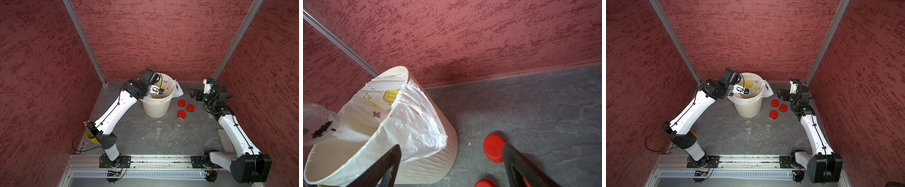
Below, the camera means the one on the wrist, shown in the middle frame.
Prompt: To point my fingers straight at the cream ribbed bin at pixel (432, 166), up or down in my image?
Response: down

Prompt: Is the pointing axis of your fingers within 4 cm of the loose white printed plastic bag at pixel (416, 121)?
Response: nope

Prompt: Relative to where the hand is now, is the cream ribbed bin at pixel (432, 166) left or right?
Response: left

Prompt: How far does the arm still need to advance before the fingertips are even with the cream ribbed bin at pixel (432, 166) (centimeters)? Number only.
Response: 10.3

